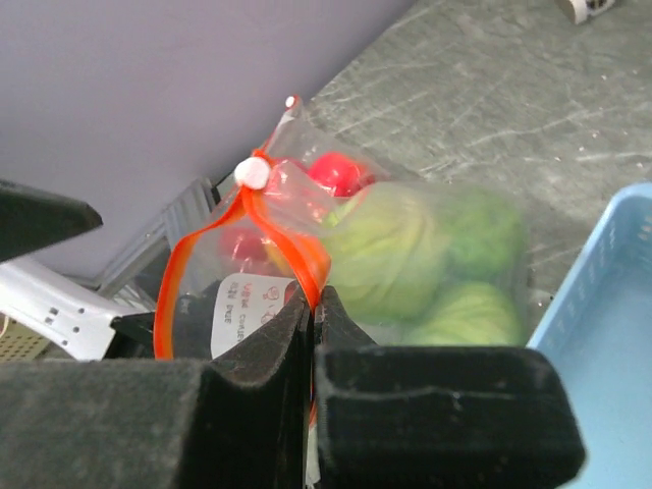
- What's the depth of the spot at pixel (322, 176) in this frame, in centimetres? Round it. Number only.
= 41
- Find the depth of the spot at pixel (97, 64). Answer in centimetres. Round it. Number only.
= 46
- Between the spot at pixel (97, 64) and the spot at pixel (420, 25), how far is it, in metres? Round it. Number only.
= 0.39
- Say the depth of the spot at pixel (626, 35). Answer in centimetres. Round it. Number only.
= 37
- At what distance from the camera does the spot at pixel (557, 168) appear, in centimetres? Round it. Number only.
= 36
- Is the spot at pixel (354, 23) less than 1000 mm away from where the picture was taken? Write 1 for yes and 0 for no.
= 1
